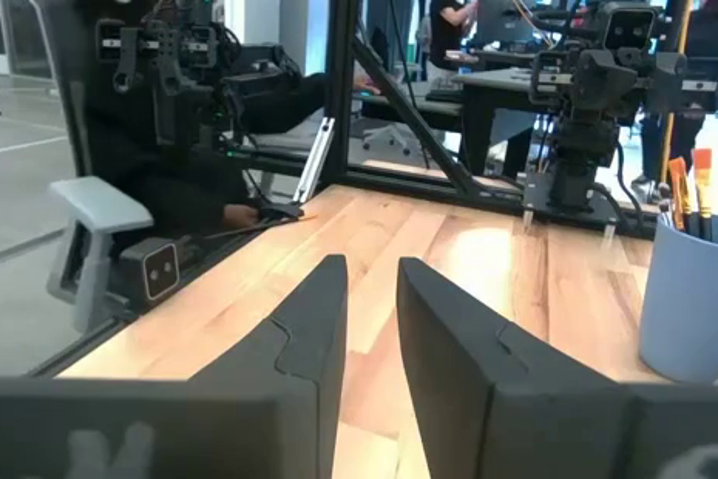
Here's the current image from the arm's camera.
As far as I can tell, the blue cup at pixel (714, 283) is 35.5 cm from the camera.
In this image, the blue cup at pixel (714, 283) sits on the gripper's right.
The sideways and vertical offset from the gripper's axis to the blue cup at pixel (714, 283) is 26.4 cm to the right and 12.3 cm down.
